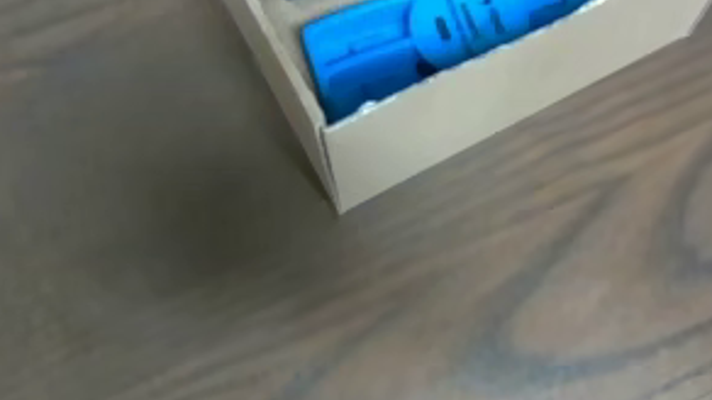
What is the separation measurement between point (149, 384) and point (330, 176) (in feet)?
0.38

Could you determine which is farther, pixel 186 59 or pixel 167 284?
pixel 186 59

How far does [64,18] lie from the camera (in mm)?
394

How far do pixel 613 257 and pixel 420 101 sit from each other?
12.2cm

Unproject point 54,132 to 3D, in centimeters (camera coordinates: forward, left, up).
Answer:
(37.5, 13.7, 3.1)

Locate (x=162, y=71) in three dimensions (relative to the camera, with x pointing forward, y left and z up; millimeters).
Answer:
(381, 91, 61)

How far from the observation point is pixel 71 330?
346mm

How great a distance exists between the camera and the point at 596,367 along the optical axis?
0.33 m

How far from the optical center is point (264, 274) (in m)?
0.35

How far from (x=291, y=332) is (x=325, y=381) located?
0.082 ft

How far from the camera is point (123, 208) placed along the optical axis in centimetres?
36.1

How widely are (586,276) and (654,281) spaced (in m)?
0.03

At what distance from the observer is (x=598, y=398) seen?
0.32 meters

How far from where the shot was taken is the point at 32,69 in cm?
38.6

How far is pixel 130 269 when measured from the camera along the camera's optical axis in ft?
1.16

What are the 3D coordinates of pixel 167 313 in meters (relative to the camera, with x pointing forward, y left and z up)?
(0.346, 0.079, -0.048)

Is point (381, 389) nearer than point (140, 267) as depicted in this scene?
Yes

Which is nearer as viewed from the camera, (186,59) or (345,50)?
(345,50)

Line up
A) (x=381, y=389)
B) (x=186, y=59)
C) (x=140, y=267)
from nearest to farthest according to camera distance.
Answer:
(x=381, y=389), (x=140, y=267), (x=186, y=59)

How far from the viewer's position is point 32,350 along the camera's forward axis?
345 mm

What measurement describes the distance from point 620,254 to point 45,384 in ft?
0.82

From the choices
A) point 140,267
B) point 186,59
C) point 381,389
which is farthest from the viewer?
point 186,59

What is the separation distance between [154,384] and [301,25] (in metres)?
0.17
